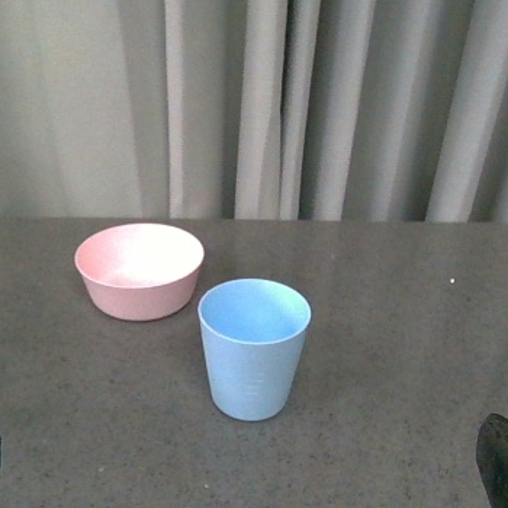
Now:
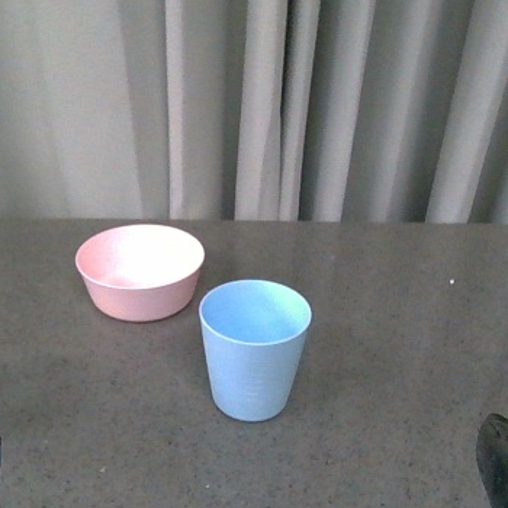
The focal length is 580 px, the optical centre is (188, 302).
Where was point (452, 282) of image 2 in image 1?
[452, 281]
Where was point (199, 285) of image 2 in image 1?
[198, 284]
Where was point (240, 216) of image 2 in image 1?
[240, 215]
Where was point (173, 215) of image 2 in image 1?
[173, 214]
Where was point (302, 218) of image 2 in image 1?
[302, 217]
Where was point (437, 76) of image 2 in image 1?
[438, 75]
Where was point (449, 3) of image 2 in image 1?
[449, 2]
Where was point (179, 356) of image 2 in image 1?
[178, 355]
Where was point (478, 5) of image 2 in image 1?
[478, 3]
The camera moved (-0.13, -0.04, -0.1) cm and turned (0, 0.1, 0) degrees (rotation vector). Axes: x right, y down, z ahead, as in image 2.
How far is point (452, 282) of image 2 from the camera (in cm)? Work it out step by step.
Match in image 1: (452, 281)
Lens distortion: small
With the camera's turn undone = (452, 281) rotated by (0, -0.1, 0) degrees = (451, 281)
Shift in x = 451 - 452 = -1 px, too small to triangulate
Depth by eye ≈ 58.3 cm
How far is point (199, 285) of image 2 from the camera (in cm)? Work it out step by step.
Match in image 1: (198, 284)
Lens distortion: small
With the camera's turn undone = (198, 284) rotated by (0, -0.1, 0) degrees = (197, 284)
Shift in x = 197 - 199 = -2 px, too small to triangulate
Depth by eye ≈ 58.2 cm
